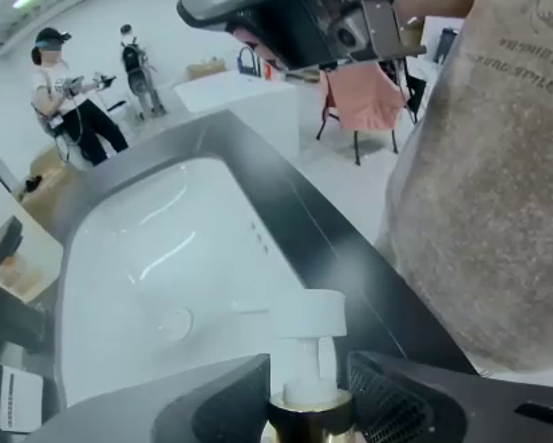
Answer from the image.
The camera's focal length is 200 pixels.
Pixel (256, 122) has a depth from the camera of 1456 millimeters.
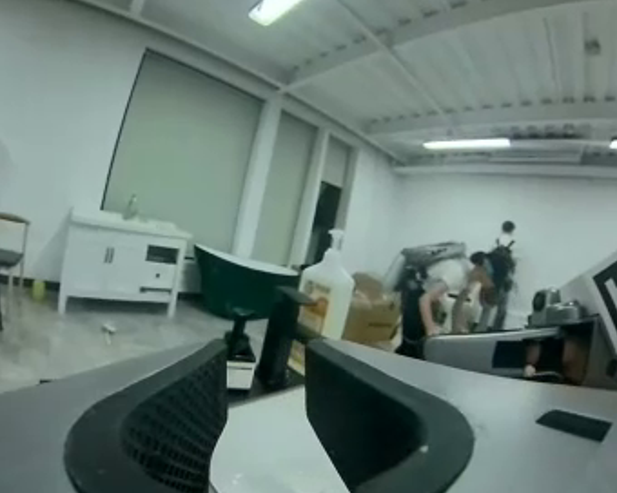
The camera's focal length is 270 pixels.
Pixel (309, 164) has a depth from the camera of 4033 millimeters.
